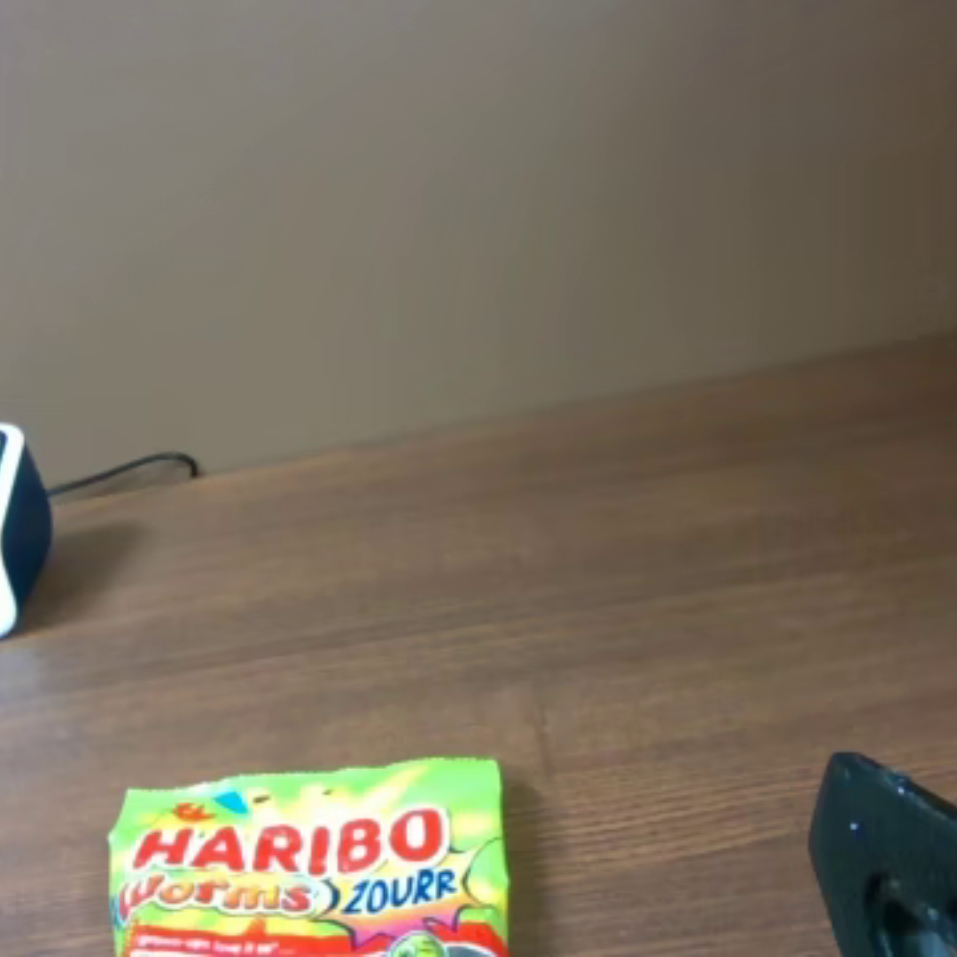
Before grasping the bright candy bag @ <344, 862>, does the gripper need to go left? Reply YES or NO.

YES

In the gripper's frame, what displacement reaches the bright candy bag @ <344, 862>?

left by 0.7 in / down by 6.3 in / forward by 5.1 in

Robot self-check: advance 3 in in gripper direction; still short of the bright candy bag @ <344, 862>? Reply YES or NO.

YES

